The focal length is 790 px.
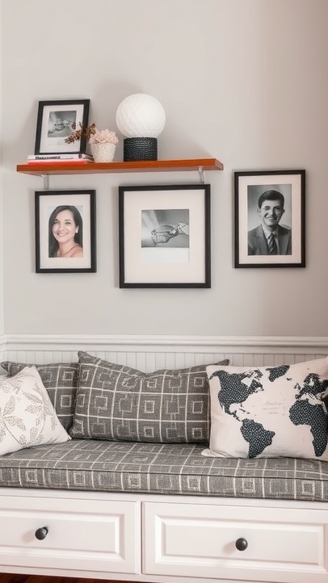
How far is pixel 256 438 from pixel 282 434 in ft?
0.32

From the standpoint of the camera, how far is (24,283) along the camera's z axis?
12.2 ft

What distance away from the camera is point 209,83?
3.53 m

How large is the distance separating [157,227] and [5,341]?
906mm

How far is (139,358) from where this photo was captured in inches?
142

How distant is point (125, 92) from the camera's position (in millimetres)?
3588

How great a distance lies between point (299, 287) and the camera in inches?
137

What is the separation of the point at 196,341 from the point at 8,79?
1.50 meters

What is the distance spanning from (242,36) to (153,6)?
16.9 inches

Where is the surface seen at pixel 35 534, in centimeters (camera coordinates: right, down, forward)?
(-48, 91, 292)

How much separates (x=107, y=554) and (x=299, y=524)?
28.4 inches

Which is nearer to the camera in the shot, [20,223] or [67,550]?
[67,550]

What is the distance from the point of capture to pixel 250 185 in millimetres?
3494

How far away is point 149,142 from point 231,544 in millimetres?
1688

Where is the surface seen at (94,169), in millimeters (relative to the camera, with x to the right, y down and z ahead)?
(-305, -530, 3453)

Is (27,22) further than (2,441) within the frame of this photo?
Yes

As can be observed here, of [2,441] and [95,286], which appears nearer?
[2,441]

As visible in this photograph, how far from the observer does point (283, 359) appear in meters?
3.49

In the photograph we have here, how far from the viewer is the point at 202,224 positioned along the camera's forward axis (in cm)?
354

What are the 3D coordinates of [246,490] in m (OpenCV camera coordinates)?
(0.30, 0.71, 2.81)

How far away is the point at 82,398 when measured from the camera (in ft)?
11.0
